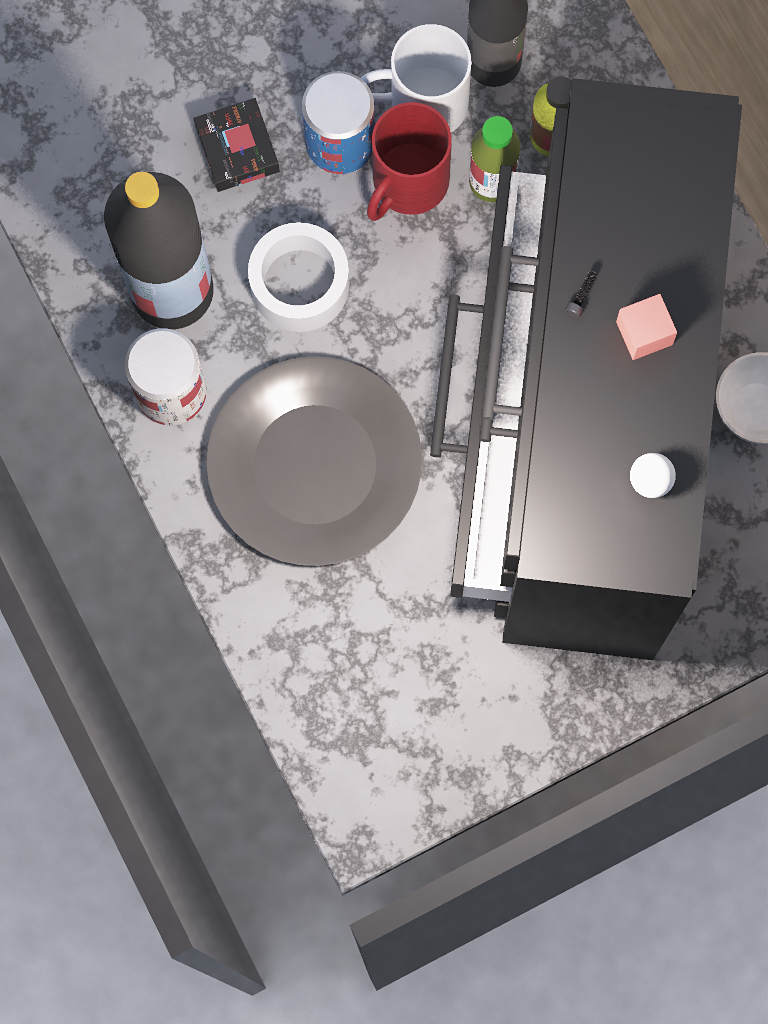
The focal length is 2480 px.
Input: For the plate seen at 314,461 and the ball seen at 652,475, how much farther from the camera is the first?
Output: 40 centimeters.
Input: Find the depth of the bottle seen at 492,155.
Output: 251 centimeters.
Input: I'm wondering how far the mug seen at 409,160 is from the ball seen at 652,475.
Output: 61 centimeters.
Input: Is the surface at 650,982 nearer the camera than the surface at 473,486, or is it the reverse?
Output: The surface at 473,486.
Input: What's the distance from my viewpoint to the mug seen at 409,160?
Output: 263 centimeters.
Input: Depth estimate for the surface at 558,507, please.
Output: 220 centimeters.
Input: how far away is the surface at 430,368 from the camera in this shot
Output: 259 centimeters.
